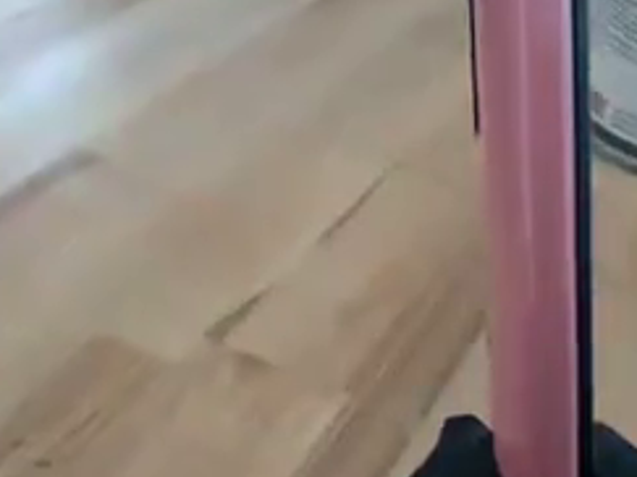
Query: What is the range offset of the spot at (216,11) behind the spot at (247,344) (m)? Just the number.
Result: 0.167
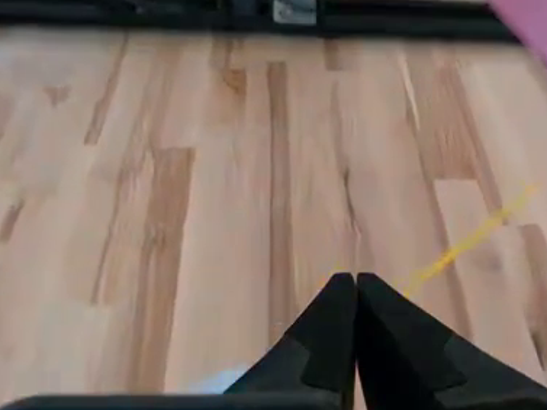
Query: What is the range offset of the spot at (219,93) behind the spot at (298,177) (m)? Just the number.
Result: 0.070
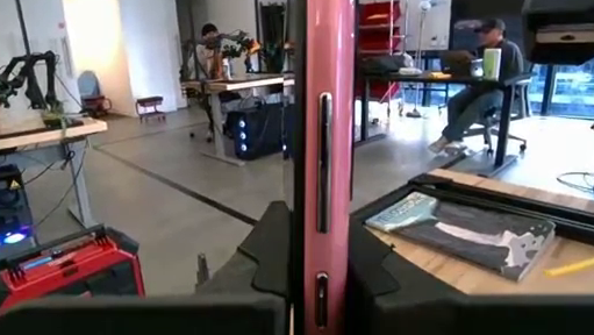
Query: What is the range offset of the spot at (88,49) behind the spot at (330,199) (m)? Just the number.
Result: 5.183
